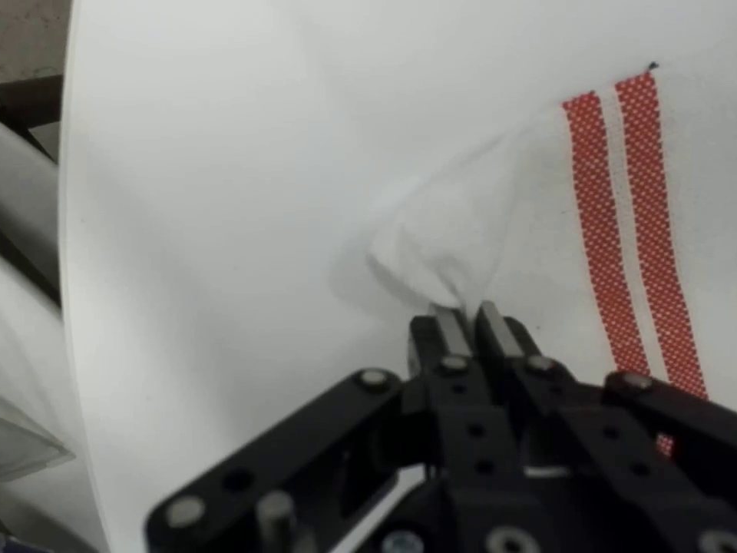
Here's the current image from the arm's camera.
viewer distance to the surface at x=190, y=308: 0.192 meters
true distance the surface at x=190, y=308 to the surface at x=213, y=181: 0.045 meters
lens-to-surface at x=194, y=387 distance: 0.202 meters
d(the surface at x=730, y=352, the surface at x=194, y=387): 0.184 meters
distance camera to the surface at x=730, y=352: 0.188 meters
